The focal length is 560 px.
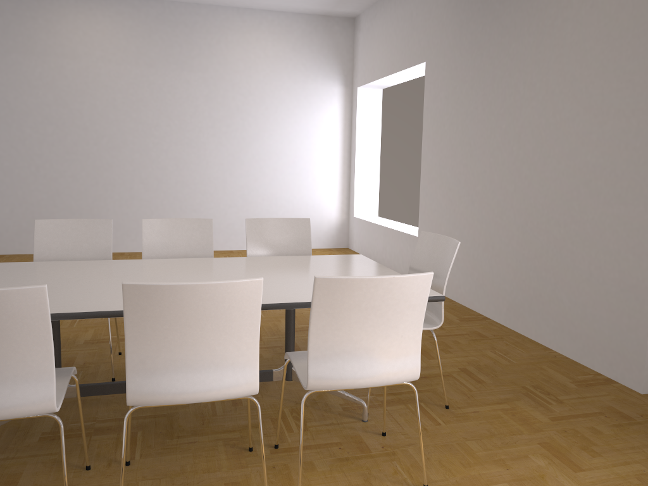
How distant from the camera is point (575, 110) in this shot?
12.8 ft

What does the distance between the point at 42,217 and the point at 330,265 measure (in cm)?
579

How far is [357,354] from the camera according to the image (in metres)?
2.17

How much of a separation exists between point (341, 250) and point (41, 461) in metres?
6.32

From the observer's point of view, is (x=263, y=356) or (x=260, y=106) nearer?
(x=263, y=356)

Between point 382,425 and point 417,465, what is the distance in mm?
395

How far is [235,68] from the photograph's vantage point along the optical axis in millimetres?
8088

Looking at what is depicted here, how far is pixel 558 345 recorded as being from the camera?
4085mm

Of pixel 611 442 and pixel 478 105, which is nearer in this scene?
pixel 611 442

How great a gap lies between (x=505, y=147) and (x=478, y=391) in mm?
2217

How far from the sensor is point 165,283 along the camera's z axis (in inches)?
73.4

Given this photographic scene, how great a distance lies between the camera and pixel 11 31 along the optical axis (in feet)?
23.9

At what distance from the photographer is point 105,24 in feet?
24.8

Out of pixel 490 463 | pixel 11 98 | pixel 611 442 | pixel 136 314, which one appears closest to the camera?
pixel 136 314

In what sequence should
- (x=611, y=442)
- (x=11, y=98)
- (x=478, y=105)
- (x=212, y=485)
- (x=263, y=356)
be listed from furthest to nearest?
(x=11, y=98), (x=478, y=105), (x=263, y=356), (x=611, y=442), (x=212, y=485)

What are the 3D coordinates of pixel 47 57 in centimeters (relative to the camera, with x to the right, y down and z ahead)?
(-366, -229, 743)

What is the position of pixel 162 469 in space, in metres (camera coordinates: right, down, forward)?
(-0.70, 1.03, 2.43)

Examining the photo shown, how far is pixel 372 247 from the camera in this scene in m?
7.82

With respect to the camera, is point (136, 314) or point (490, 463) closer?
point (136, 314)

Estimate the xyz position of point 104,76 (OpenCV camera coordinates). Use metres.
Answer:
(-2.99, -2.10, 7.64)

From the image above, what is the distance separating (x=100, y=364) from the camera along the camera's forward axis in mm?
3651

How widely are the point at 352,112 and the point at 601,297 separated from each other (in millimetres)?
5603

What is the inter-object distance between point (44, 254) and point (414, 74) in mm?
5001
